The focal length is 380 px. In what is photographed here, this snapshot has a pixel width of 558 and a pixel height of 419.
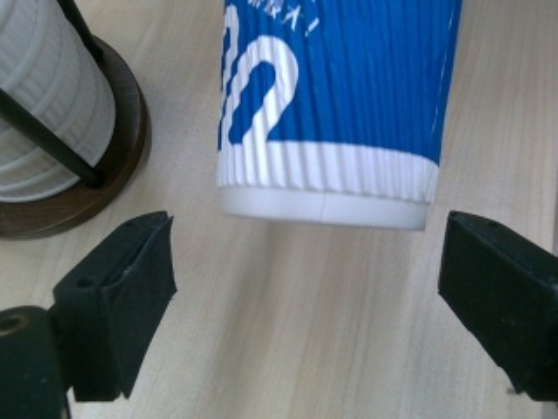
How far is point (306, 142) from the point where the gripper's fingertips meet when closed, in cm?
4.1

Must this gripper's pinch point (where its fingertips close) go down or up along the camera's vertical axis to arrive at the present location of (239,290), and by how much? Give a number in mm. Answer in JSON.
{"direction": "down", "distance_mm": 28}

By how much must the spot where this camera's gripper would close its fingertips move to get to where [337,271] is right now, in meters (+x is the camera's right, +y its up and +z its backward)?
(0.019, -0.021, -0.060)

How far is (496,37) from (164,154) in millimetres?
201

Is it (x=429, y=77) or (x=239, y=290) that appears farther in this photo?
(x=239, y=290)

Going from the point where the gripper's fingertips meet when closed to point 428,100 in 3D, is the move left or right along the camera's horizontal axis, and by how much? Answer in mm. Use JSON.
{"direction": "right", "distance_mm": 26}

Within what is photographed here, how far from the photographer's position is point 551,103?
0.21 metres

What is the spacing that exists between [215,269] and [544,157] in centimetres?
17.9

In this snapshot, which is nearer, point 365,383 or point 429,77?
point 429,77

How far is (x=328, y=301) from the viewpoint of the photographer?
0.556 feet

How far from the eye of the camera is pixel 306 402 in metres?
0.16

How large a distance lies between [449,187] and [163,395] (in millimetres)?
163

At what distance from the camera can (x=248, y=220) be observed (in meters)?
0.18

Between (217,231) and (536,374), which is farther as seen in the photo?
(217,231)

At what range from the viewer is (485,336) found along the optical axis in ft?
0.25

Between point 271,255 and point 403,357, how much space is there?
73 mm

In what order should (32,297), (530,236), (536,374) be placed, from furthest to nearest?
(530,236) → (32,297) → (536,374)

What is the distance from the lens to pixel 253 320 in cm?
16.4

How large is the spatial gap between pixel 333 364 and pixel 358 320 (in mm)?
21

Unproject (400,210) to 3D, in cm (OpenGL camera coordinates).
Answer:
(2.6, 0.0, -8.3)

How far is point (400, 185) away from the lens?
0.269 feet

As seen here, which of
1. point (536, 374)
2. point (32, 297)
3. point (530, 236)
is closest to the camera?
point (536, 374)

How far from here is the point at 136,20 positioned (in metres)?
0.20

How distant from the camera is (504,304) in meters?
0.07

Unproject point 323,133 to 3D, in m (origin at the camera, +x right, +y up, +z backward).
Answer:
(0.009, 0.016, -0.078)

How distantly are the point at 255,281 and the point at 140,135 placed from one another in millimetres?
86

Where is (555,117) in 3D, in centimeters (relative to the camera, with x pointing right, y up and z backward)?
(15.1, 5.0, -20.9)
